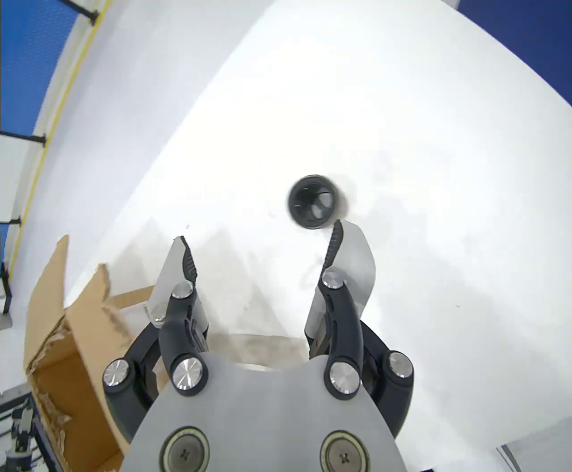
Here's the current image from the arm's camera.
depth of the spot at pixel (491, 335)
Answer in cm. 19.5
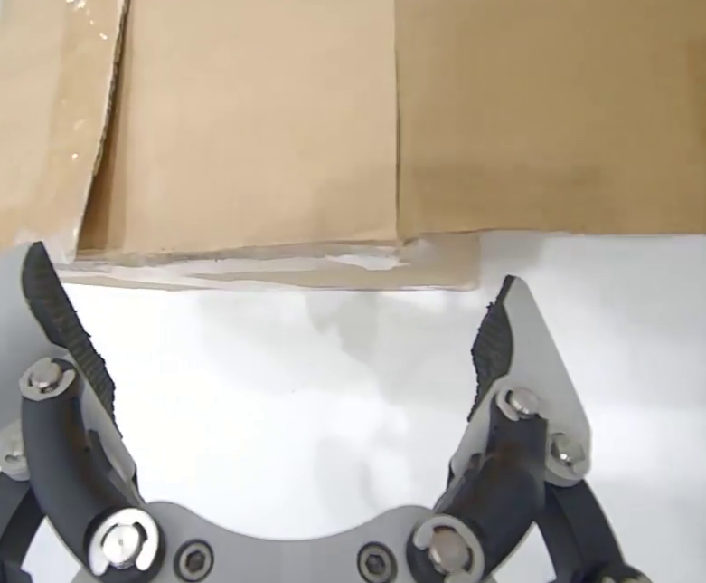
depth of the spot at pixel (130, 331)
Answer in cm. 36.3
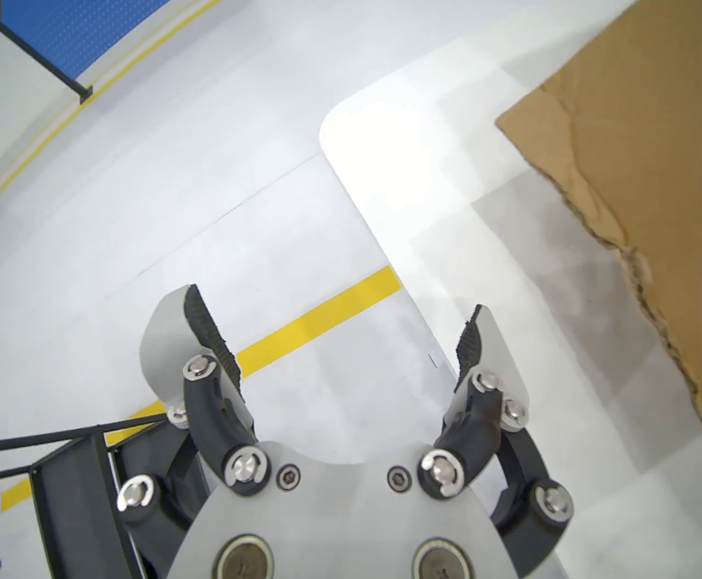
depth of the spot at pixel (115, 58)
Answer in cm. 176.3
